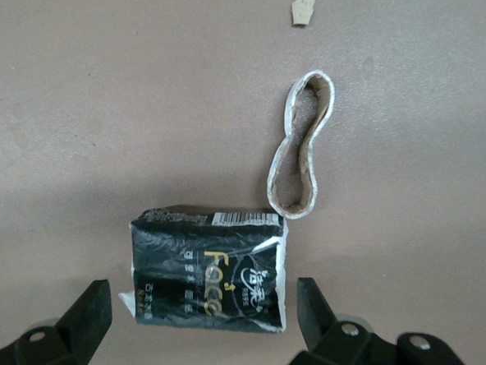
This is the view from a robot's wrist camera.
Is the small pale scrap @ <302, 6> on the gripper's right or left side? Right.
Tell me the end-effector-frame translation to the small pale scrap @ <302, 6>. 51 mm to the right / 143 mm up / 16 mm forward.
